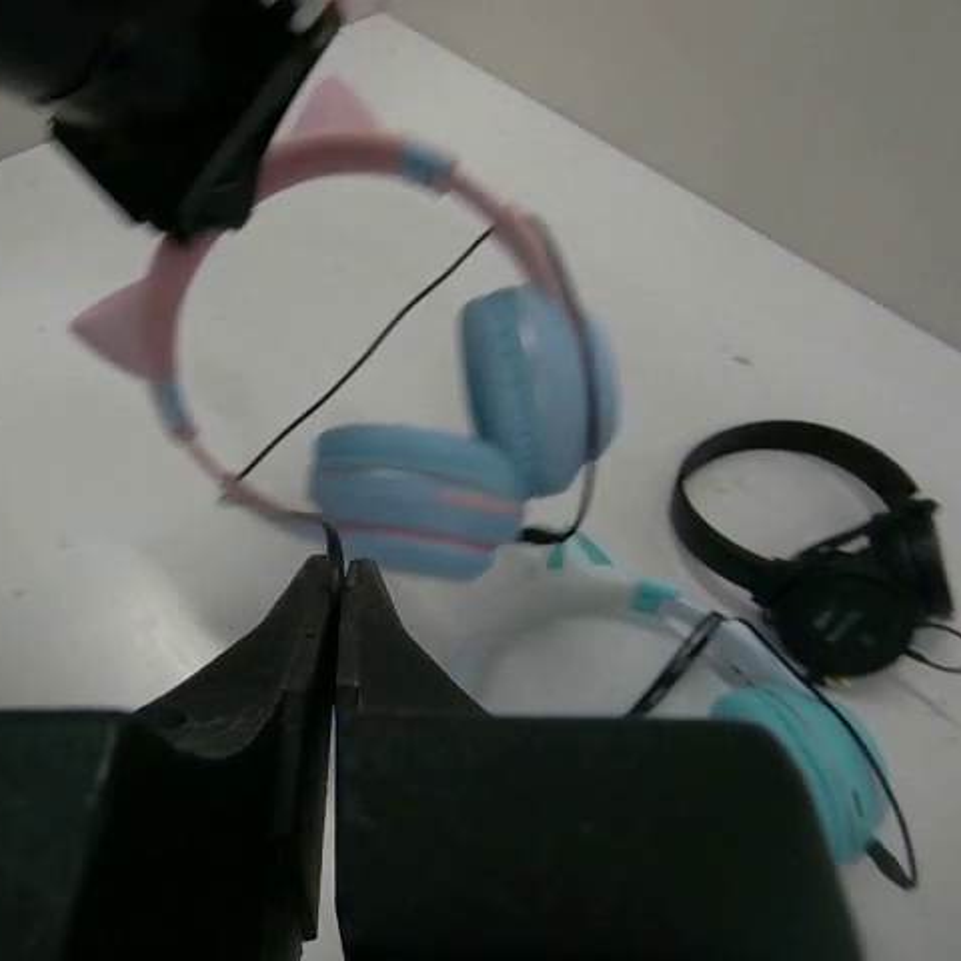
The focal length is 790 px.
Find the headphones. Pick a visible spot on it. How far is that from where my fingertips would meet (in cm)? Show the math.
Where the fingertips would meet: at (341, 575), depth ~ 14.9 cm
Headphones: at (845, 609), depth ~ 42.4 cm
Forward = object depth - fingertip depth = 42.4 - 14.9 = 27.5 cm
Right of the fingertips ~ 26.4 cm
Down from the fingertips ~ 5.4 cm
Total distance = sqrt(forward**2 + right**2 + down**2) = sqrt(27.5**2 + 26.4**2 + 5.4**2) = 38.5 cm
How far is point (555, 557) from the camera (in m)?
0.463
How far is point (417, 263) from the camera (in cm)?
63.9
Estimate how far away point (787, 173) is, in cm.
63.2
